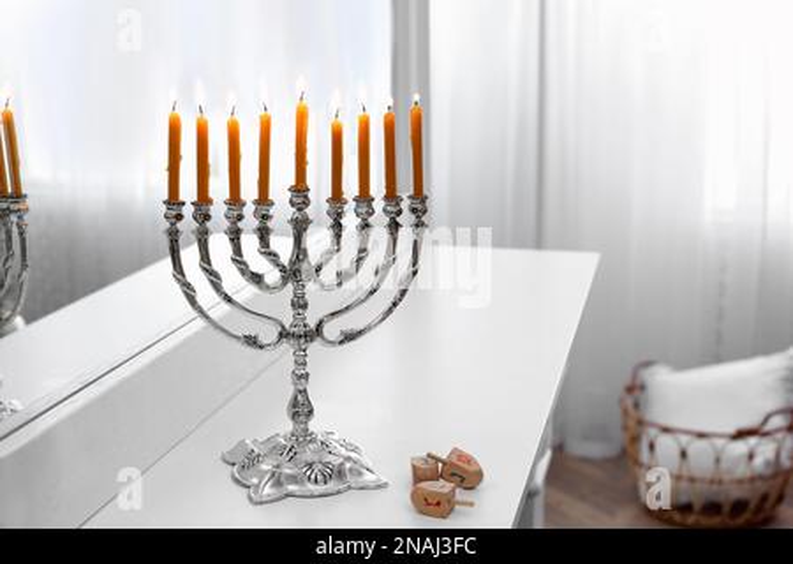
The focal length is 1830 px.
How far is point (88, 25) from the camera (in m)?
1.69
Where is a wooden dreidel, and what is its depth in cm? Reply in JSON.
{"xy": [436, 499], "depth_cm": 160.6}
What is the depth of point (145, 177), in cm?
178.6
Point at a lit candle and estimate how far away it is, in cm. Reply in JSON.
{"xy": [416, 148], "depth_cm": 166.8}
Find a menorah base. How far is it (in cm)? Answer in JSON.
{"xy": [300, 467], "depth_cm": 167.6}
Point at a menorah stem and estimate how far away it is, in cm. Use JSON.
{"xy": [300, 318], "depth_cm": 171.5}
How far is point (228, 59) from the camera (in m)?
1.98
